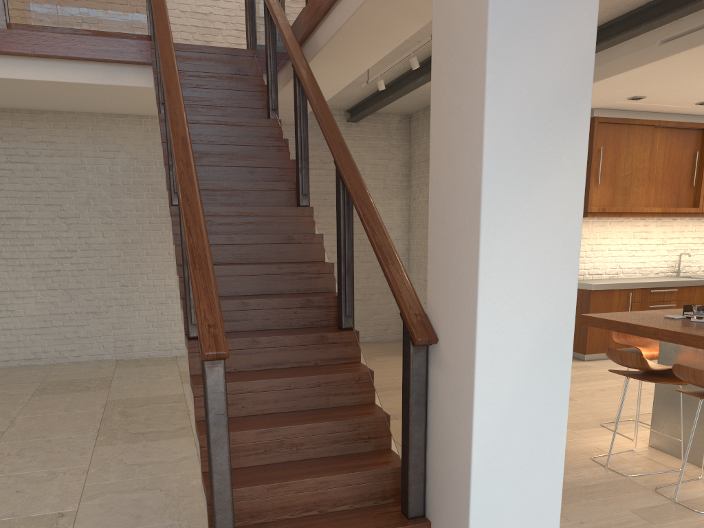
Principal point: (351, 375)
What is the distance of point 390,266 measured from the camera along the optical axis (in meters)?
2.85

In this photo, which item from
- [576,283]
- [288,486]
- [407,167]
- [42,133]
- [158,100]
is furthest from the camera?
[407,167]

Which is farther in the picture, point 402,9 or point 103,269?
point 103,269

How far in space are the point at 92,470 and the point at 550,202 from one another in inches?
126

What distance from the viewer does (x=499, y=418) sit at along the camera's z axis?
2.39 meters

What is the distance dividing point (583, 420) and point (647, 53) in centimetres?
303

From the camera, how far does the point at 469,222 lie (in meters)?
2.26

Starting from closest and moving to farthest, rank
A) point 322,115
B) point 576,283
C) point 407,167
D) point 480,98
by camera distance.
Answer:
1. point 480,98
2. point 576,283
3. point 322,115
4. point 407,167

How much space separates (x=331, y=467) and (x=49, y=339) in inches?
217

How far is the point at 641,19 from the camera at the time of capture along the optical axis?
4318mm

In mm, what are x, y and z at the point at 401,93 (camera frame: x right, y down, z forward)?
(515, -2913, 6193)

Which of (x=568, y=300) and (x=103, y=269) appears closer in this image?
(x=568, y=300)

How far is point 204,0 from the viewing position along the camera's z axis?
6903 mm

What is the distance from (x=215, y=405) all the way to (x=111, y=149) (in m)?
5.72

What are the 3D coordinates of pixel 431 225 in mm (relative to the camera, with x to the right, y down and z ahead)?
(340, -645, 2568)

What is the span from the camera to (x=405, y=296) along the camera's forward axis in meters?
2.72

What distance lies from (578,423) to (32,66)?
565 centimetres

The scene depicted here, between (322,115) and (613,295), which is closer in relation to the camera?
(322,115)

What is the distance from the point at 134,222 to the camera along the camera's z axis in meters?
7.17

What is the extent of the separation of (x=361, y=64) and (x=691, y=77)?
294cm

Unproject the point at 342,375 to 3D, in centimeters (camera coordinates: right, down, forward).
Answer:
(-6, 0, 332)

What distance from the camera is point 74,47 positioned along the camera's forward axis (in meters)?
5.33

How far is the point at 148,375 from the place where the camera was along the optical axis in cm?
658
